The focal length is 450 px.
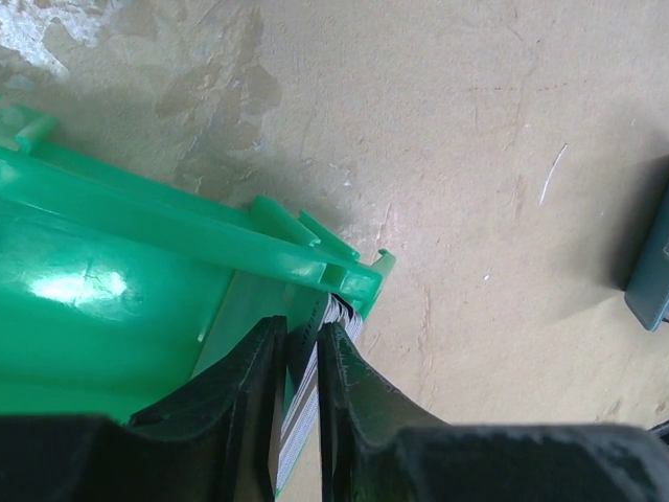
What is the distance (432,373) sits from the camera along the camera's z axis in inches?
11.11

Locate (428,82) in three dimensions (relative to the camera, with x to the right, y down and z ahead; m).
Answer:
(0.043, -0.078, 0.209)

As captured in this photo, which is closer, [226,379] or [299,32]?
[226,379]

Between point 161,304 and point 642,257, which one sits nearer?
point 161,304

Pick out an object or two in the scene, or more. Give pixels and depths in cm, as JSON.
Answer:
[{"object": "credit cards", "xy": [299, 418], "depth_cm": 13.9}, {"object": "green tray", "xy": [64, 282], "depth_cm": 17.5}]

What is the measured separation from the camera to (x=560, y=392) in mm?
348

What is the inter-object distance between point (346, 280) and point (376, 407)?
0.054 m

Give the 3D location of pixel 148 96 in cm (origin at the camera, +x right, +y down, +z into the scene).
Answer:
(-6.9, -5.8, 16.6)

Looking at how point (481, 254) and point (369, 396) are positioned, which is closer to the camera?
point (369, 396)

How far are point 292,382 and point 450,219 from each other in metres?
0.141

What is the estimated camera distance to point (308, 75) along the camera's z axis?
0.612 feet

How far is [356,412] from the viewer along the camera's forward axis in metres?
0.075

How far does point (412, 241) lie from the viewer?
0.238 metres

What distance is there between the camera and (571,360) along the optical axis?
33.7 cm

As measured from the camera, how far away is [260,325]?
5.15 inches

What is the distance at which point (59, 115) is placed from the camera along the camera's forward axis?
0.156 meters

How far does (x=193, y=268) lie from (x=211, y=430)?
14.1 centimetres

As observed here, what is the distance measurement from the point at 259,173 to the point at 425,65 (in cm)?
9.1
